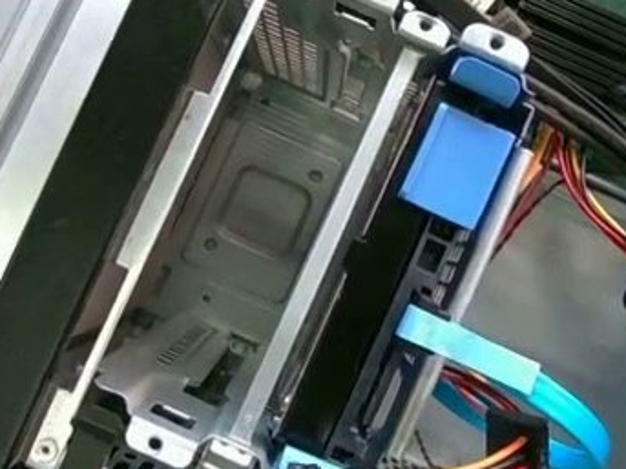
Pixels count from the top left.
1. please estimate depth for the disk seen at [371, 333]
183mm.
2. Which one is closer to the lens, the spot at [256, 161] or the spot at [90, 320], in this image?
The spot at [90, 320].
3. Report the depth value at the spot at [225, 358].
281mm.
4. What's the depth to the spot at [407, 241]?
182mm.
5. So how far is the disk seen at [371, 333] from the spot at [90, 320]?
68mm.
6. i need the depth for the spot at [382, 20]
181mm.
